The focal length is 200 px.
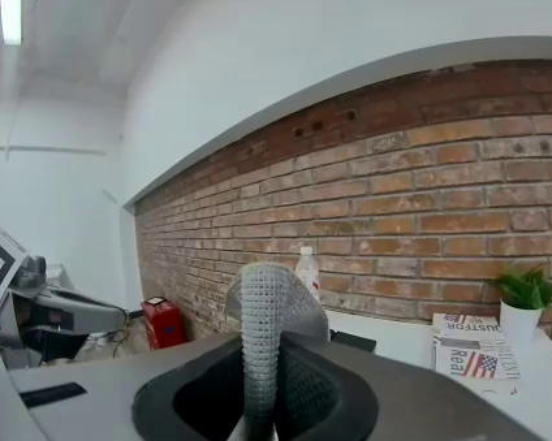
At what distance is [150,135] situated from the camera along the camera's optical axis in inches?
51.49

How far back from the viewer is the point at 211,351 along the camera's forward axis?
0.070m

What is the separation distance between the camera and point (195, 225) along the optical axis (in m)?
1.143

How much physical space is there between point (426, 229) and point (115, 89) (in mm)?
3699

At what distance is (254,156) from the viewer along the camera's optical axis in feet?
2.734

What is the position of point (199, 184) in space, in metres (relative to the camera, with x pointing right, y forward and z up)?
(-0.449, 1.110, 0.221)

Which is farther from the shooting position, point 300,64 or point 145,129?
point 145,129

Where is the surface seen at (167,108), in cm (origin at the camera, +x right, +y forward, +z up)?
(-71.2, 111.9, 76.4)

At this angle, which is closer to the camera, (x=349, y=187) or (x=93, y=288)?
(x=349, y=187)

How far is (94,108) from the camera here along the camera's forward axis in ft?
6.088

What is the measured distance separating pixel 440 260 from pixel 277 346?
1.819 ft

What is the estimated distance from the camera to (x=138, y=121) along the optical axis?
158.6cm

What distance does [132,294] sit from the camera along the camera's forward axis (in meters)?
2.024

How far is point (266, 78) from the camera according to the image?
59.6 centimetres

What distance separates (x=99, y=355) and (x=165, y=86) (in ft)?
7.718

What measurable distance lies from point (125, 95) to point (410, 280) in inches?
144.41

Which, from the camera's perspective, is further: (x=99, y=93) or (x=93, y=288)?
(x=99, y=93)

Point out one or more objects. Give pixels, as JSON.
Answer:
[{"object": "grey mesh cloth", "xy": [262, 303]}]
